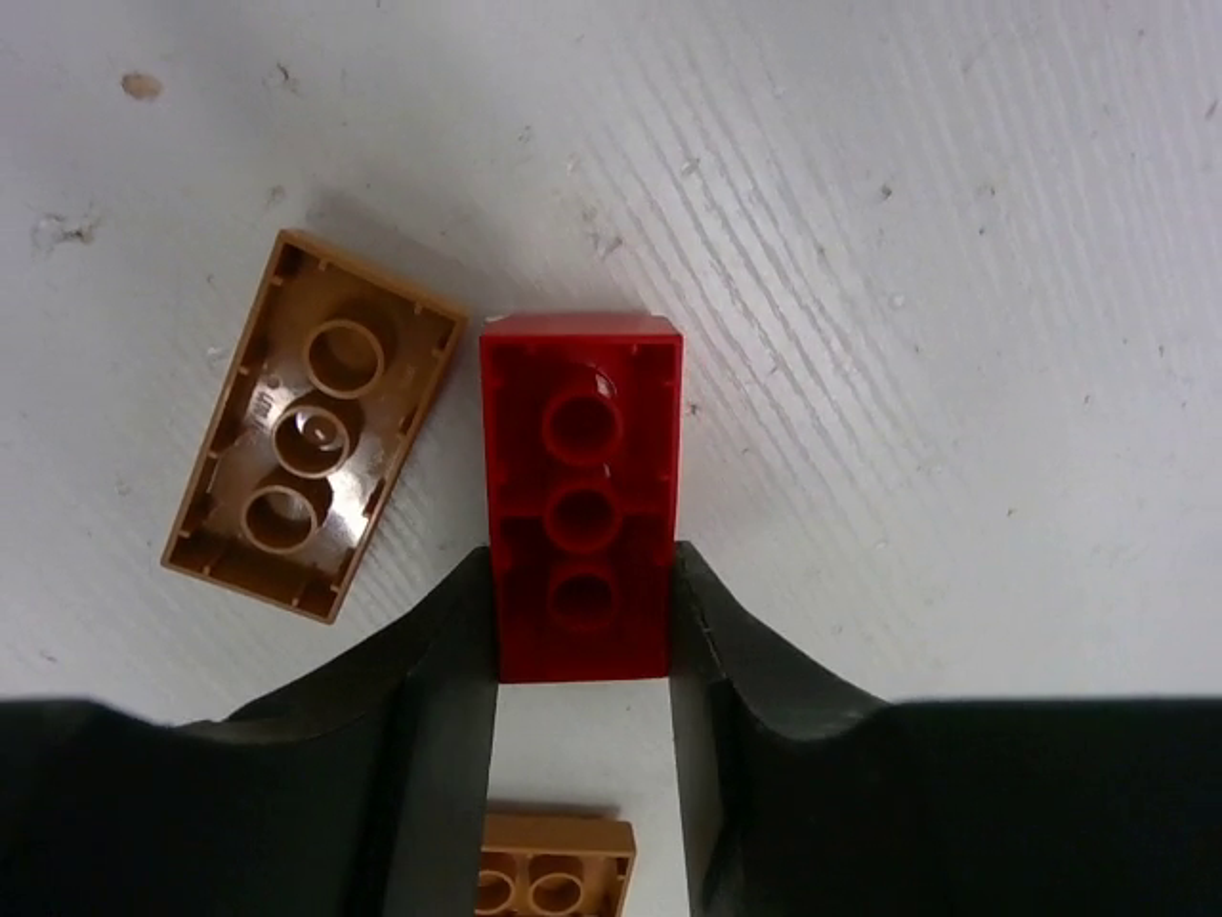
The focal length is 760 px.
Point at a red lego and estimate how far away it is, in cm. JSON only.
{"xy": [579, 386], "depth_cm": 12.0}
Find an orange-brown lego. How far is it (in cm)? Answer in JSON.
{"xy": [346, 348], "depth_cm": 12.8}
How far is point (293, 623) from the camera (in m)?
0.153
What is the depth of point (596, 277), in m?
0.136
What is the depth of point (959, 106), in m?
0.133
